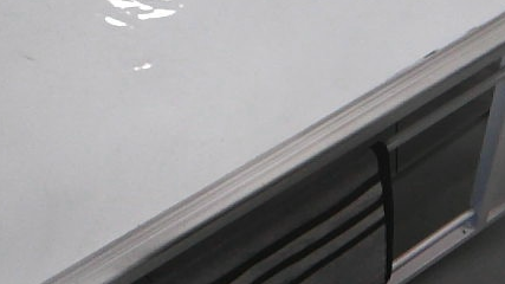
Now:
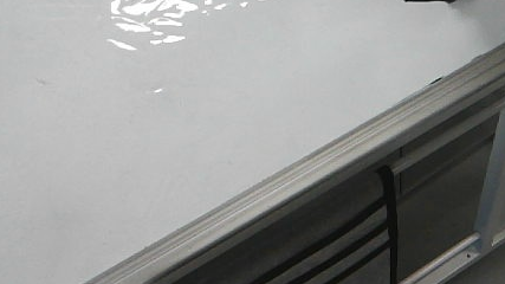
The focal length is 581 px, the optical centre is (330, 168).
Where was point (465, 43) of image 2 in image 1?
[459, 15]
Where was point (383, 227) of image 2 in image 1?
[379, 204]
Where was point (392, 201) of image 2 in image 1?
[387, 178]
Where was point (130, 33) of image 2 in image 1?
[118, 8]
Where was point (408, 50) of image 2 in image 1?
[402, 23]
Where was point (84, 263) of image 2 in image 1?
[77, 241]
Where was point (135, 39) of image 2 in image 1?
[123, 14]
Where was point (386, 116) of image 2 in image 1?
[380, 91]
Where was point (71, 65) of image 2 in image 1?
[58, 41]
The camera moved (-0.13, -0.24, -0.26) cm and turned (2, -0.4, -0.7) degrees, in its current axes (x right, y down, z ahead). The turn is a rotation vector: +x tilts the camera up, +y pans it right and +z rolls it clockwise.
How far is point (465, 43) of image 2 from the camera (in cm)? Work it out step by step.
Match in image 1: (459, 15)
Lens distortion: small
Corrected for the turn = (459, 15) rotated by (-2, 0.4, 0.7) degrees = (464, 38)
Disparity in y = 38 - 43 = -5 px, too small to triangulate
Depth by eye ≈ 38.0 cm
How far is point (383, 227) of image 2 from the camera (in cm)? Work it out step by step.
Match in image 1: (379, 204)
Lens distortion: small
Corrected for the turn = (379, 204) rotated by (-2, 0.4, 0.7) degrees = (383, 225)
Disparity in y = 225 - 227 = -2 px, too small to triangulate
Depth by eye ≈ 52.9 cm
